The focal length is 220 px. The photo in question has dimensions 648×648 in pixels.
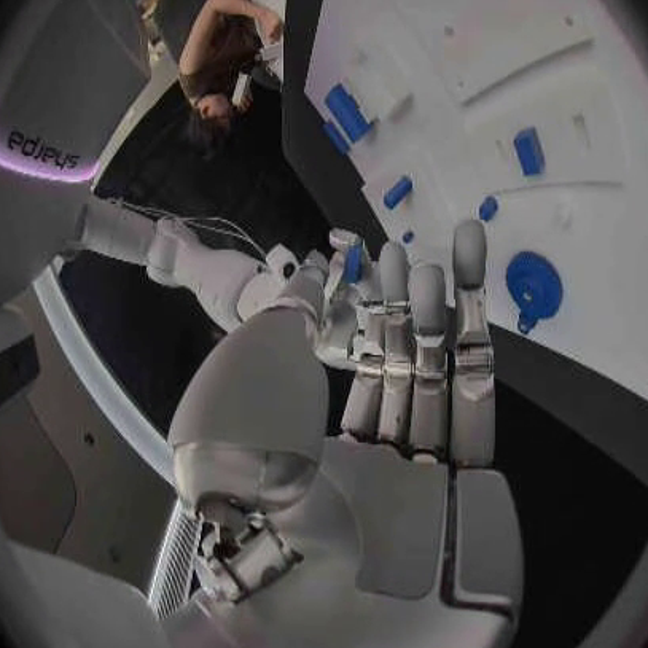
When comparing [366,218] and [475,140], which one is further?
[366,218]

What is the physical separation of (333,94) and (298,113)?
0.23 metres

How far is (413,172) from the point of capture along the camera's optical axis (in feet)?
0.68

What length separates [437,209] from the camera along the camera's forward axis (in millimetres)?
213

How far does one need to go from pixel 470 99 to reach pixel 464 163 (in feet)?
0.17

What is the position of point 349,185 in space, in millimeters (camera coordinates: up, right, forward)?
(219, 49, 389)

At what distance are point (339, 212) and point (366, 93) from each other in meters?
0.38

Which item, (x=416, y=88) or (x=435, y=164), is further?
(x=435, y=164)

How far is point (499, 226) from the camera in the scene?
0.15 metres

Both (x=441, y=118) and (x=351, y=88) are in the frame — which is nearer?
(x=441, y=118)

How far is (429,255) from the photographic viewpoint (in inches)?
11.19

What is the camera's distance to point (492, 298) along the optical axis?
0.742 ft

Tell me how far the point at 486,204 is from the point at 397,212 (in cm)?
15.0

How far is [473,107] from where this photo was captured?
103 mm

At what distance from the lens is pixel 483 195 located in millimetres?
149

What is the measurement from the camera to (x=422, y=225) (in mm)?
254

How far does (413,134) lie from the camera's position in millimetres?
175

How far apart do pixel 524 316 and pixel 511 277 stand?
0.04m

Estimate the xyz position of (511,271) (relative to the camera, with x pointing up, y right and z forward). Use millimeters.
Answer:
(40, 180, 156)

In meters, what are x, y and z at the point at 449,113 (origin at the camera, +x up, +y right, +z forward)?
(0.138, 0.102, 0.125)

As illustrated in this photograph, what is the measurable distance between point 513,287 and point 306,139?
45.9 cm

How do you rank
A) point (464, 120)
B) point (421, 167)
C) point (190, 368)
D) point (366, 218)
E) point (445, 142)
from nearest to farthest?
point (464, 120) → point (445, 142) → point (421, 167) → point (366, 218) → point (190, 368)

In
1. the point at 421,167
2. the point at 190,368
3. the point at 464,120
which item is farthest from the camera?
the point at 190,368
